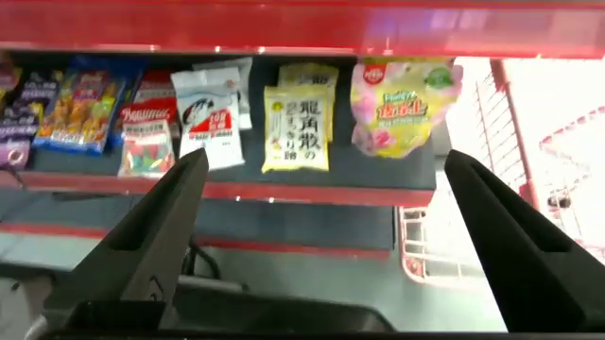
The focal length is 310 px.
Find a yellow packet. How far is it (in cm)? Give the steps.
Position in the image: (296, 127)
Opposite edges: (264, 128), (325, 129)
Span in the image = √((325 − 264)² + (129 − 128)²) = 61 px
True span ≈ 12.4 cm
Distance from the camera = focal length × true span ÷ span in the image = 310 × 12.4 ÷ 61 = 63.0 cm
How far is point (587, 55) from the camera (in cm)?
23.2
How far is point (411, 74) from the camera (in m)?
0.482
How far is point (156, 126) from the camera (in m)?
0.626
